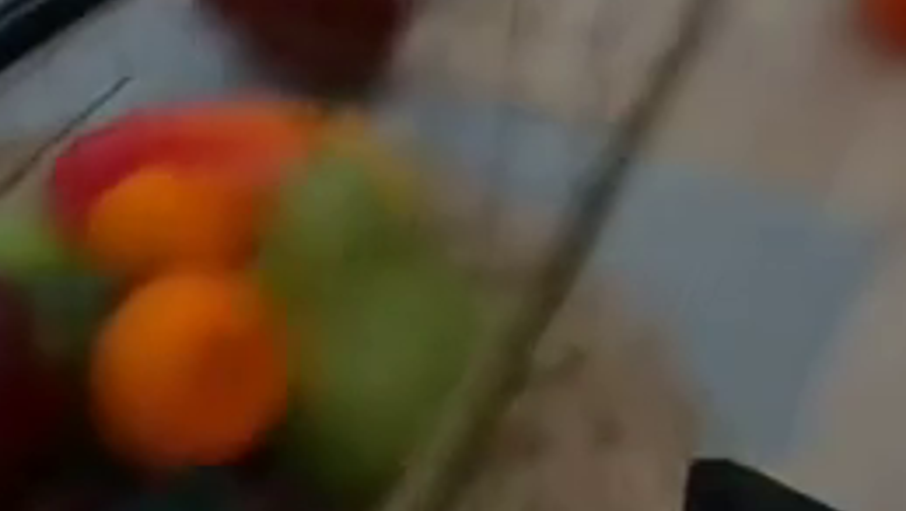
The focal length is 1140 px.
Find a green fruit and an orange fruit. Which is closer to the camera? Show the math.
Green fruit: pixel (390, 334), depth ≈ 28.9 cm
Orange fruit: pixel (190, 358), depth ≈ 25.1 cm
Depths: 25.1 < 28.9
Closer to the camera: orange fruit
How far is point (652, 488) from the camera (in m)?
0.336
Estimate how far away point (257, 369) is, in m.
0.261
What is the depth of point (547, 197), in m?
0.441
